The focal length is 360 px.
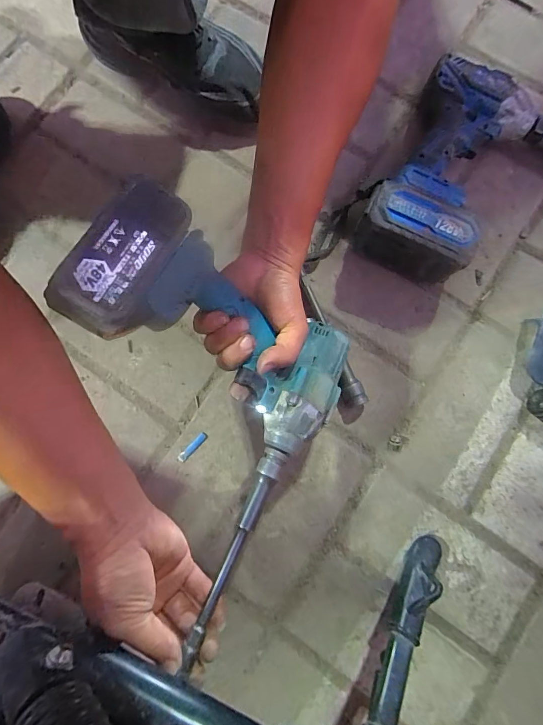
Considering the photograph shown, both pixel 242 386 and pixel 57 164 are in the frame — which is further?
pixel 57 164

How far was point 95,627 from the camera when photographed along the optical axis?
0.27 meters

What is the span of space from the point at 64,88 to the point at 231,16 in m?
0.25

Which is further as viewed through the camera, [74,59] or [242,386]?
[74,59]

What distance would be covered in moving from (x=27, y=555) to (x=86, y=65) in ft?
2.00

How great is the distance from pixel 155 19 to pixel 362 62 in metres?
0.16

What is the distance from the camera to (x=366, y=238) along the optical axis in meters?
0.37

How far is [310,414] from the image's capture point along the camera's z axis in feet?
1.06

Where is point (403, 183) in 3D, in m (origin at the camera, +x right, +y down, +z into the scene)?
(0.134, -0.181, 0.352)

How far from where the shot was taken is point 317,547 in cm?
39.1

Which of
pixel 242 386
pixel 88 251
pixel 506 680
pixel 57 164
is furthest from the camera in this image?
pixel 57 164

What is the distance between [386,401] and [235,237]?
0.870 feet

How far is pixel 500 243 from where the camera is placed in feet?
1.36

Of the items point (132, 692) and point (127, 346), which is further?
point (127, 346)

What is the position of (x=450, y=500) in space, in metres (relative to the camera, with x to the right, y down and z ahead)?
(0.191, 0.144, 0.388)

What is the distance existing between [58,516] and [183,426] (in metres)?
0.17

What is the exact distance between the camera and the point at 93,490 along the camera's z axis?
0.27m

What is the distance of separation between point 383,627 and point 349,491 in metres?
0.13

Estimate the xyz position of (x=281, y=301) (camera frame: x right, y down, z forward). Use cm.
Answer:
(0.9, -5.4, 31.4)

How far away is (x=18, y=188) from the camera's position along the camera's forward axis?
0.46 m

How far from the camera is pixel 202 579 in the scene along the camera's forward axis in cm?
32.4

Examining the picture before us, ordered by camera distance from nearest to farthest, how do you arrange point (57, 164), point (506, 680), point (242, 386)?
point (242, 386)
point (506, 680)
point (57, 164)

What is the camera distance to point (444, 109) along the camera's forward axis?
0.40 metres
